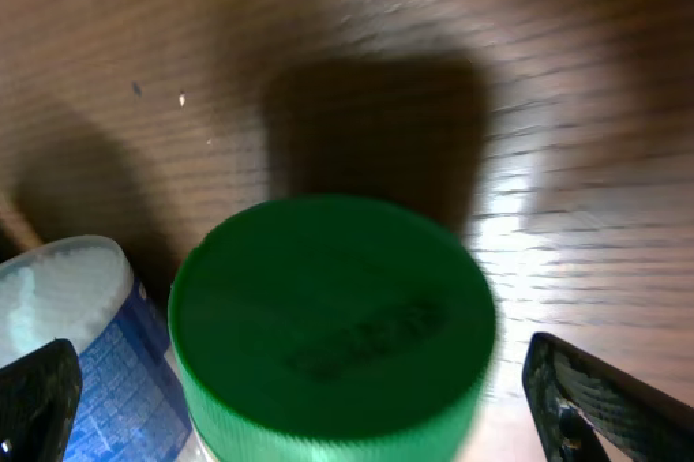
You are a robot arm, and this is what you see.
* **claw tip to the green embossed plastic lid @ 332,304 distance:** 2 centimeters.
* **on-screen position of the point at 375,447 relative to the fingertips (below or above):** Below.
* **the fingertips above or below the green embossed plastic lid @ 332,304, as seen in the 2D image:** Below.
